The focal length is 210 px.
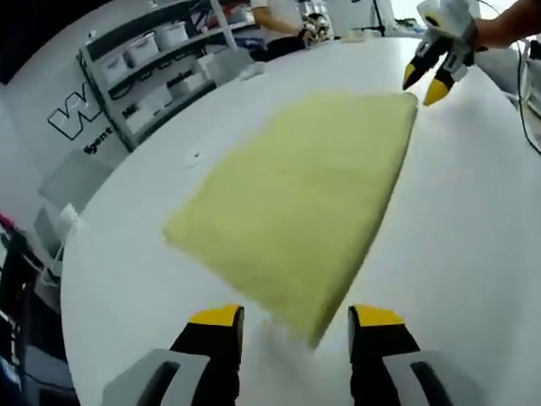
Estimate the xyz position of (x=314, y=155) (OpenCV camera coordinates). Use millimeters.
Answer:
(50, -55, 236)

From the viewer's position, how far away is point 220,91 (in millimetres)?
831

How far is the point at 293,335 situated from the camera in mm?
119

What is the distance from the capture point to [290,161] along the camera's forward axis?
0.797 feet

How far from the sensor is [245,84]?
0.732 metres

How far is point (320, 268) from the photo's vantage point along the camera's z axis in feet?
0.471

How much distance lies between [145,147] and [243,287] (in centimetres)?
72.4

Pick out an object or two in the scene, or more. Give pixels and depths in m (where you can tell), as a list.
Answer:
- person [282,7]
- logo [75,116]
- pale yellow fuzzy garment [297,195]: 0.201 m
- white round table [465,254]: 0.102 m

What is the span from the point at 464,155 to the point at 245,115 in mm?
414

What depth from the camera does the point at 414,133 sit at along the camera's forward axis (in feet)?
0.688

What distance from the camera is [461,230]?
114 millimetres

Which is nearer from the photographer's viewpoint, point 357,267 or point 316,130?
point 357,267

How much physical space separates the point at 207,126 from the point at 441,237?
19.92 inches

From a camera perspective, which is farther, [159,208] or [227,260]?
[159,208]

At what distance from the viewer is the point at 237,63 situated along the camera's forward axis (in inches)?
70.51

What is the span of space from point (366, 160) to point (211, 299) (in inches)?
7.91

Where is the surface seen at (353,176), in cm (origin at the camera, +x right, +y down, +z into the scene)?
(8.0, -2.7, 19.1)

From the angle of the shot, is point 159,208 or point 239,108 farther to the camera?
point 239,108
